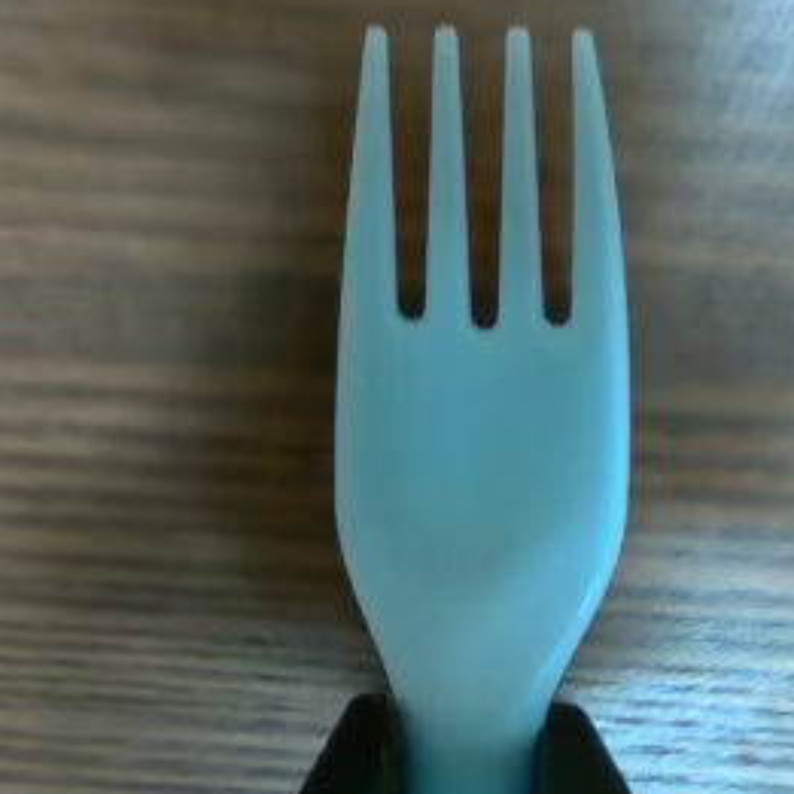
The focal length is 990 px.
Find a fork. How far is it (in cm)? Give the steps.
Pixel: (485, 409)
Edge pixels: (336, 482), (628, 482)
Apparent size = 628 - 336 = 292 px
Physical size: about 2.5 cm
Distance from the camera = focal length * physical size / apparent size = 990 * 2.5 / 292 = 8.5 cm
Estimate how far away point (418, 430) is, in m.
0.084
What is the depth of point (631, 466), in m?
0.096
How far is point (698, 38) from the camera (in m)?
0.084
